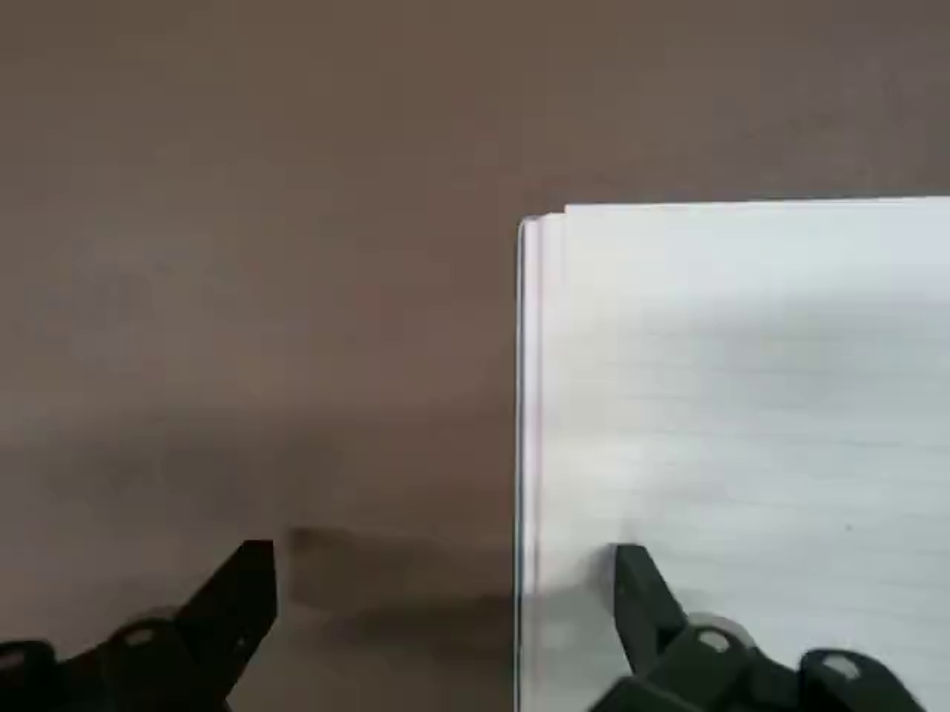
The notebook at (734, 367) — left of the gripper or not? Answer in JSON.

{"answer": false}

